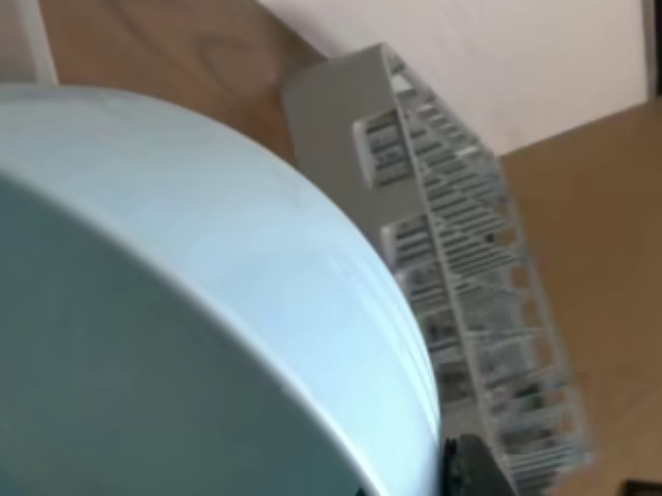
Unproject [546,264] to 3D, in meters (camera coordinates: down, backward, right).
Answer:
(0.028, -1.108, 0.367)

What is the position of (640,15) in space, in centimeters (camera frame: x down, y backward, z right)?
(-31.0, -83.8, 41.0)

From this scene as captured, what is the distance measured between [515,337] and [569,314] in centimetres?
25.6

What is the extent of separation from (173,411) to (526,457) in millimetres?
716

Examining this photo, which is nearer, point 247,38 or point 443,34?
point 247,38

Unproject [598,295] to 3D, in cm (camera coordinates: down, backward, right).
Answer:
(7.9, -106.3, 44.1)

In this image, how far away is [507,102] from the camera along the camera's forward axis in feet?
3.21

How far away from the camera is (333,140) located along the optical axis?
0.59 m

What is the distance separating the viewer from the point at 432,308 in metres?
0.54

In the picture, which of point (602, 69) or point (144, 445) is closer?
point (144, 445)

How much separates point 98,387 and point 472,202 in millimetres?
706

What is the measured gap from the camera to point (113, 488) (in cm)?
14.0

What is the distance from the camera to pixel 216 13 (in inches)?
21.76

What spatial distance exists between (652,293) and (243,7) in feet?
2.56

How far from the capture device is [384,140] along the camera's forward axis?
0.57 m

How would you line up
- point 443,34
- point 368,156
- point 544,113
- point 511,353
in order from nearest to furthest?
point 368,156 < point 443,34 < point 511,353 < point 544,113

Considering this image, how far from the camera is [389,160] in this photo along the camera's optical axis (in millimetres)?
566

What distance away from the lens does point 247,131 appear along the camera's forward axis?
53.7 cm

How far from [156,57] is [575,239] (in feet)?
2.73

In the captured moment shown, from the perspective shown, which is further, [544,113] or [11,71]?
[544,113]

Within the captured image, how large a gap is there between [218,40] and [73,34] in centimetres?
16.7

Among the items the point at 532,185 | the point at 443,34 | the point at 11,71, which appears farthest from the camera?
the point at 532,185

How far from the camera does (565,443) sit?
861mm
